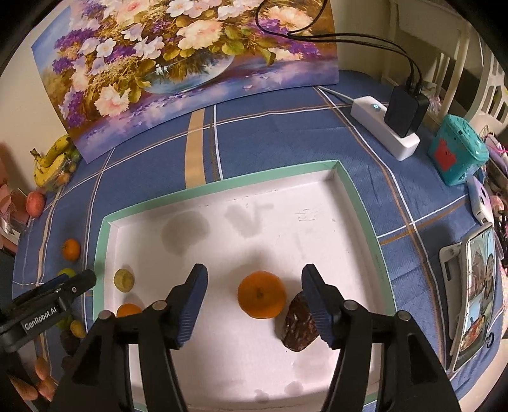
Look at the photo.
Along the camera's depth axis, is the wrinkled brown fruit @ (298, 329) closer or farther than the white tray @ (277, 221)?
closer
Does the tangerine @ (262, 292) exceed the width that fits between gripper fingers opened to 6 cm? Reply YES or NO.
NO.
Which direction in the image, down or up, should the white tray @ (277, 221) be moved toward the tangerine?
down
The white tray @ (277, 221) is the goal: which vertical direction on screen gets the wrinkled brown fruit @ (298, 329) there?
up
